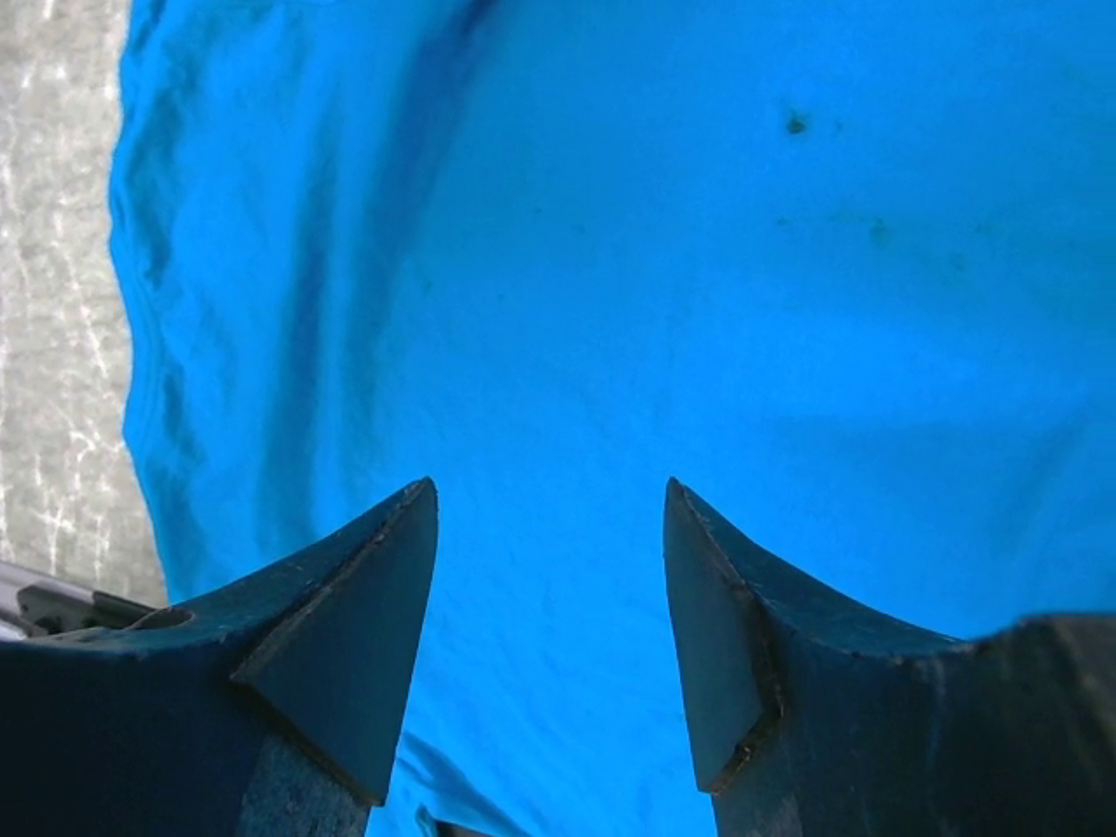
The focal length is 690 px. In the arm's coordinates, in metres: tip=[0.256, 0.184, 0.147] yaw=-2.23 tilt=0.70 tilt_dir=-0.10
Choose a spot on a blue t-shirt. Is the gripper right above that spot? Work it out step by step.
Blue t-shirt: at (611, 262)
Spot straight below the gripper: (705, 366)
Gap right in the image ≈ -0.040 m
Gap up in the image ≈ 0.039 m
Image right, in the arm's axes = (cos(yaw), sin(yaw)) = (cos(-2.23), sin(-2.23)) = (-0.612, -0.790)
Image up, in the arm's axes = (-sin(yaw), cos(yaw)) = (0.790, -0.612)
Move = gap right · image right + gap up · image up = -0.040 · (-0.612, -0.790) + 0.039 · (0.790, -0.612) = (0.055, 0.008) m
Goal = tip + move = (0.256, 0.184) + (0.055, 0.008) = (0.311, 0.192) m
Length of the move = √(0.055² + 0.008²) = 0.056 m
Lined up (within 0.02 m)? 0.056 ≥ 0.02, so no
